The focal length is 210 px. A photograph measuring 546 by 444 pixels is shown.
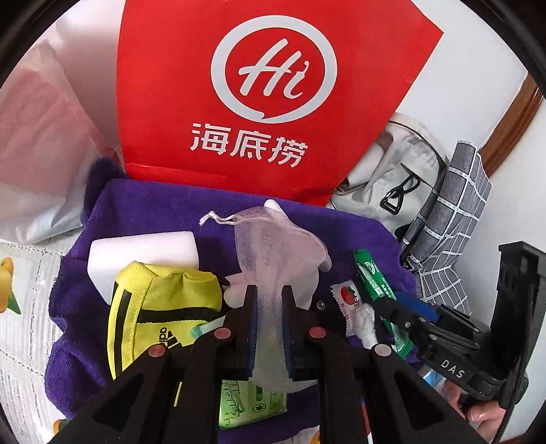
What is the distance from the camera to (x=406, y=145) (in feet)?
0.679

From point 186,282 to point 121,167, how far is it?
0.144 m

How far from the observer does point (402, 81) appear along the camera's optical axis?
12.6 centimetres

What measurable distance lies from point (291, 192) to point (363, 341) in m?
0.173

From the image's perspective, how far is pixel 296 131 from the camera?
0.530 feet

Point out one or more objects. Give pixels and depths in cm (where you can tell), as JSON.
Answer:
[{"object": "fruit-print tablecloth", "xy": [15, 309]}, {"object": "white mesh drawstring pouch", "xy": [272, 246]}, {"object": "green tissue pack", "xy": [248, 403], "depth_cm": 9.6}, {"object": "purple towel", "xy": [150, 208], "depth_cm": 17.4}, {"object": "white plastic bag", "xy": [36, 153]}, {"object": "red paper bag", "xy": [272, 100], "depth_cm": 13.7}]

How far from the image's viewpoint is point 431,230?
0.216 m

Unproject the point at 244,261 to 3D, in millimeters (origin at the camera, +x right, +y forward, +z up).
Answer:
(-18, 137, -25)

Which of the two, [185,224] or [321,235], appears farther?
[321,235]

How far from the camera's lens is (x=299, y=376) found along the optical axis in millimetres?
62

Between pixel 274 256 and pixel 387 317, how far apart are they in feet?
0.396

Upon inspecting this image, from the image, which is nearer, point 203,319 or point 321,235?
point 203,319

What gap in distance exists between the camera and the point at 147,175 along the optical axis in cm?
17.3

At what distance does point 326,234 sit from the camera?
24.6cm

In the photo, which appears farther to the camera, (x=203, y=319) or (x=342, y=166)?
(x=342, y=166)

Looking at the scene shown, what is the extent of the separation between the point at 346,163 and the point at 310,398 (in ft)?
0.737

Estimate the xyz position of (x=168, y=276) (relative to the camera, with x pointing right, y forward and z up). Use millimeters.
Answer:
(-53, 96, -27)

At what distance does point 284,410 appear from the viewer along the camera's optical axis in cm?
10.7
